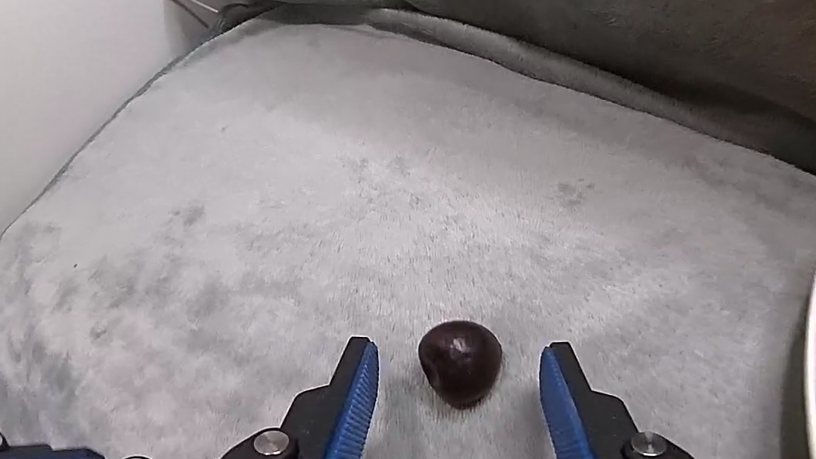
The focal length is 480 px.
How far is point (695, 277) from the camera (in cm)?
14.2
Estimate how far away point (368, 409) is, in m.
0.113
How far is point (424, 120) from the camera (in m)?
0.217
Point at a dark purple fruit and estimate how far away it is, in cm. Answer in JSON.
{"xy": [461, 356], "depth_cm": 12.7}
